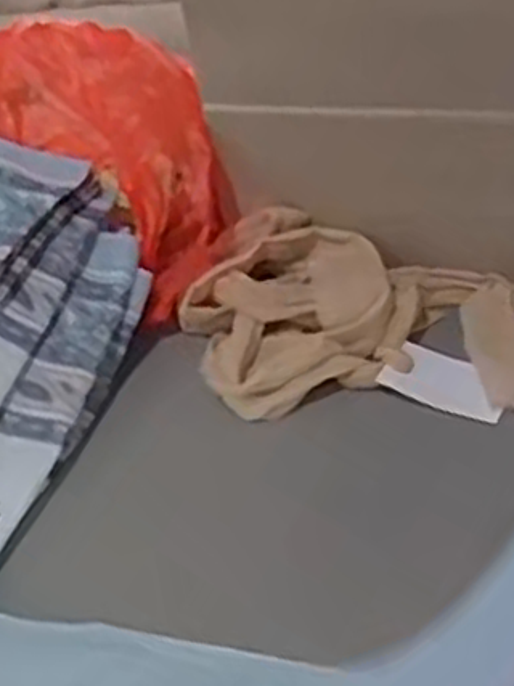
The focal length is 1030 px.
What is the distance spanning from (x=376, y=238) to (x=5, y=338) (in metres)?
0.255

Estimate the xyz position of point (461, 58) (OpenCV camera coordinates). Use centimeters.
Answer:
(14.2, -19.7, 70.0)

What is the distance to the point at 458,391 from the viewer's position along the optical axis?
0.631 metres

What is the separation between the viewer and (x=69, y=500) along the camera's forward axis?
2.209ft

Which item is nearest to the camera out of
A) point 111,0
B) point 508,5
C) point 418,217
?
point 508,5

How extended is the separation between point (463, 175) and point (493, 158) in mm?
24

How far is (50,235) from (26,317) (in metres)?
0.062

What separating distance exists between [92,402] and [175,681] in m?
0.223

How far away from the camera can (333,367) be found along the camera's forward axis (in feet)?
2.153

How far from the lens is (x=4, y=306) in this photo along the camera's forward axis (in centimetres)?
67.3

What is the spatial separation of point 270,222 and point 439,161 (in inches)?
4.91

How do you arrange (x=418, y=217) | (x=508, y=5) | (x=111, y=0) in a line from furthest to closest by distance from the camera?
(x=111, y=0), (x=418, y=217), (x=508, y=5)

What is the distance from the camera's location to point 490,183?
2.181ft

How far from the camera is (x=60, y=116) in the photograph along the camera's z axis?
807mm

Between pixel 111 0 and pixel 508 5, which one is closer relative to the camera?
pixel 508 5

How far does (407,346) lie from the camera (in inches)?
26.35

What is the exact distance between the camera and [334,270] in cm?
68.5

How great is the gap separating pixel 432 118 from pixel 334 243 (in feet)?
0.391

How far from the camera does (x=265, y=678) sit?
48.9 cm

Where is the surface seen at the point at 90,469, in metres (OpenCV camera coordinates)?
(-0.105, 0.081, 0.685)

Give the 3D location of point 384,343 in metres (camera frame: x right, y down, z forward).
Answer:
(0.084, 0.000, 0.669)

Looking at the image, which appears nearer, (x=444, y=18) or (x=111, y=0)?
(x=444, y=18)

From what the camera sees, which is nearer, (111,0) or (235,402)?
(235,402)
